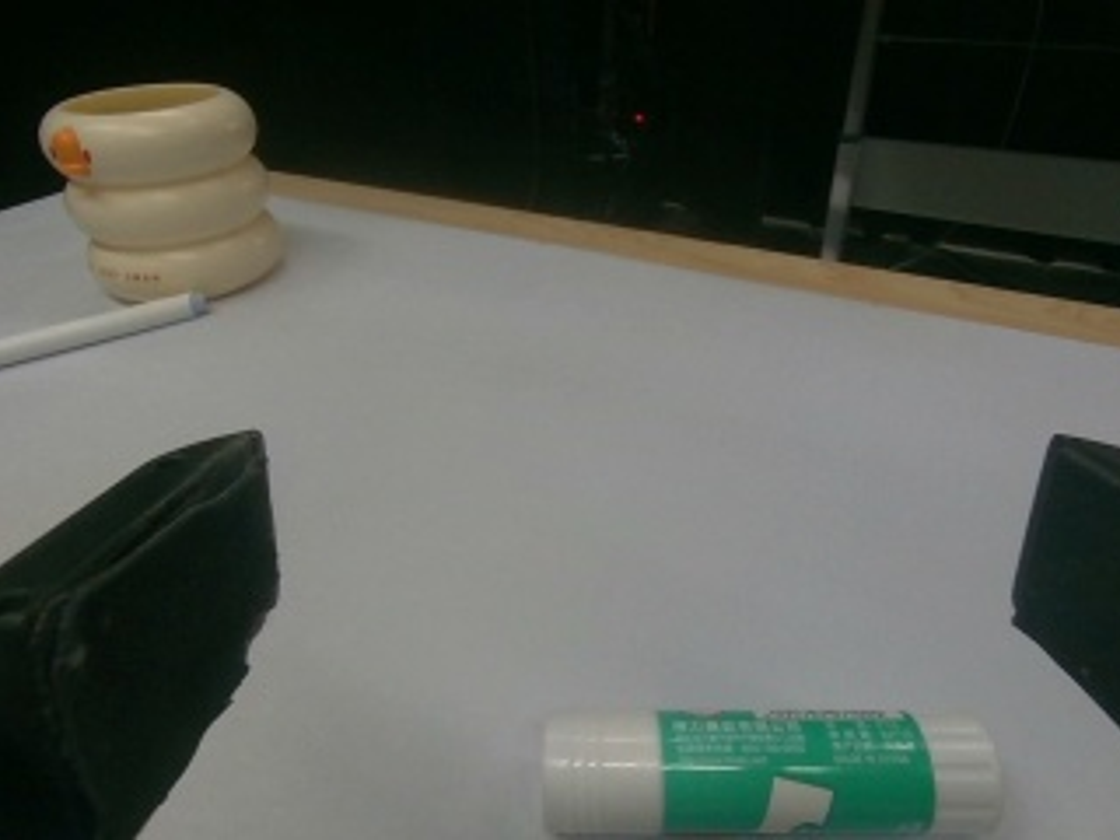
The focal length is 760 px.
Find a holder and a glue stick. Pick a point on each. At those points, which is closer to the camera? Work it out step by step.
Holder: pixel (162, 194), depth ≈ 37.8 cm
Glue stick: pixel (771, 775), depth ≈ 15.9 cm
Compare the depths: 15.9 < 37.8
Closer to the camera: glue stick
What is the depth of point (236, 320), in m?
0.396
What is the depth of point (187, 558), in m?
0.069
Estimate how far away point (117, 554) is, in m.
0.062
